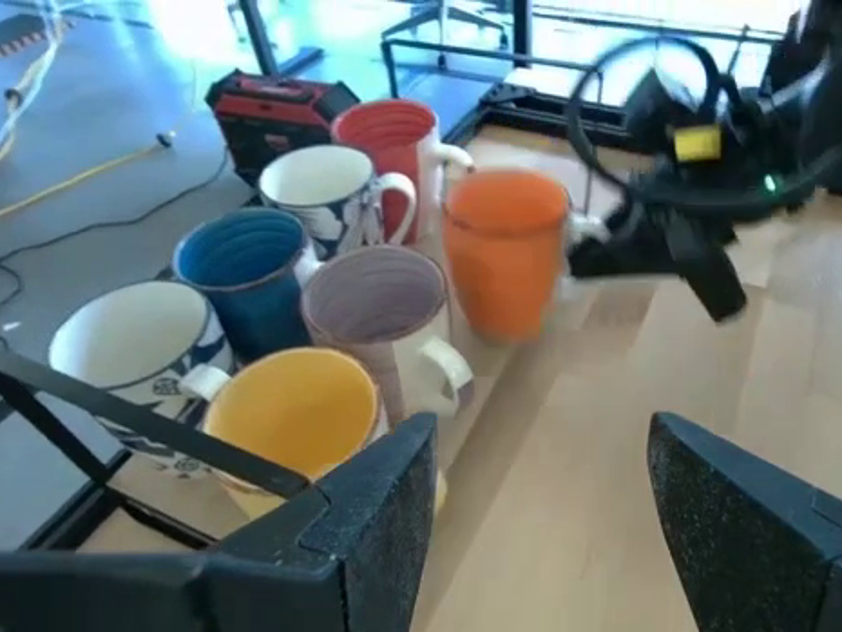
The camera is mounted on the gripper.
**Question:** In pixel coordinates, is x of the ribbed red mug at x=386, y=127 minus x of the blue mug at x=247, y=261 negative or positive?
Options: positive | negative
**Answer:** positive

**Question:** If this image had been mistakenly mirrored left-to-right, on which side of the blue mug at x=247, y=261 would the handle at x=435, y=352 appear, left or right?
Options: left | right
**Answer:** left

**Question:** If you scatter-plot the objects' pixel coordinates on matplotlib's default y-up axes without inverting them, which of the white flowered mug at x=323, y=183 or the handle is plotted lower?
Options: the white flowered mug | the handle
**Answer:** the white flowered mug

